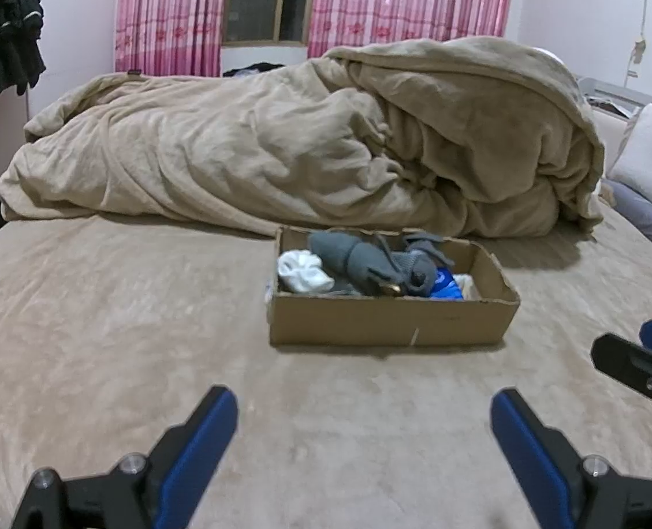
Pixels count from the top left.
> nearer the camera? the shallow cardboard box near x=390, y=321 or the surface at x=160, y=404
Checking the shallow cardboard box near x=390, y=321 against the surface at x=160, y=404, the one with less depth is the surface at x=160, y=404.
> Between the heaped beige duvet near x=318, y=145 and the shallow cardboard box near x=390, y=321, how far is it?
distance from the shallow cardboard box near x=390, y=321 to the heaped beige duvet near x=318, y=145 is roughly 0.271 m
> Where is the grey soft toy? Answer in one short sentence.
The grey soft toy is in the cardboard box.
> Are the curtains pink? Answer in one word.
Yes
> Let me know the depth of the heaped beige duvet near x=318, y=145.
The picture puts the heaped beige duvet near x=318, y=145 at a depth of 0.470 m.
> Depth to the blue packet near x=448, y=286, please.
As far as I can tell, the blue packet near x=448, y=286 is 0.358 m from the camera.
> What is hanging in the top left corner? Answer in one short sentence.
It is some dark clothing.
